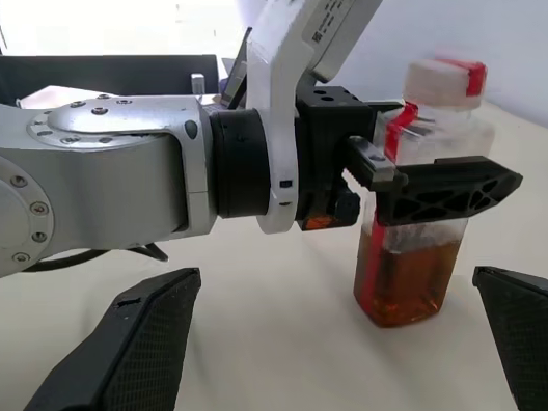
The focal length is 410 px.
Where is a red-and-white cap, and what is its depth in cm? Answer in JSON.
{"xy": [445, 83], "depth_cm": 19.0}
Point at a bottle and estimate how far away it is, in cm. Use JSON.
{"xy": [404, 262], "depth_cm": 24.7}
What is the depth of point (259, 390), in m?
0.232
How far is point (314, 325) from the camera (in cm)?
27.7
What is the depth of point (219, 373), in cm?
24.0
